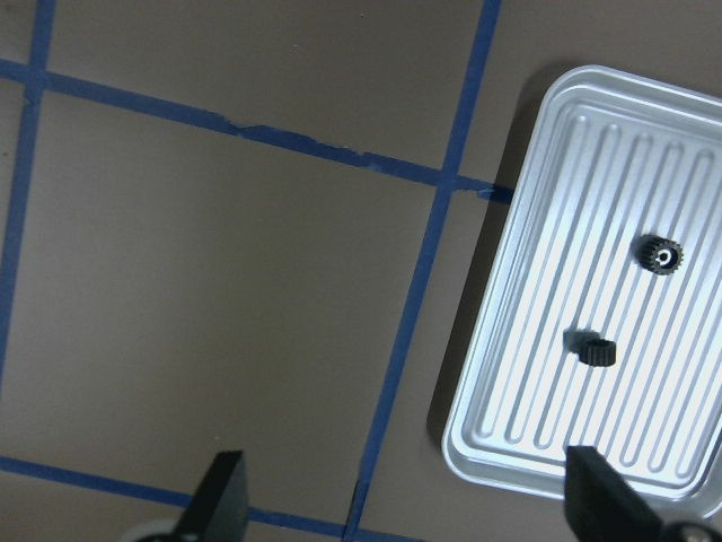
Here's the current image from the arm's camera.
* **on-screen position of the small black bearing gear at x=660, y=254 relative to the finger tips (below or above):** above
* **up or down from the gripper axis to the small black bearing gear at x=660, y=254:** up
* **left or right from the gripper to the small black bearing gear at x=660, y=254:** right
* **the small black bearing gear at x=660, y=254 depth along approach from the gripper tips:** 0.165 meters
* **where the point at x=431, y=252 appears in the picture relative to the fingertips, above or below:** above
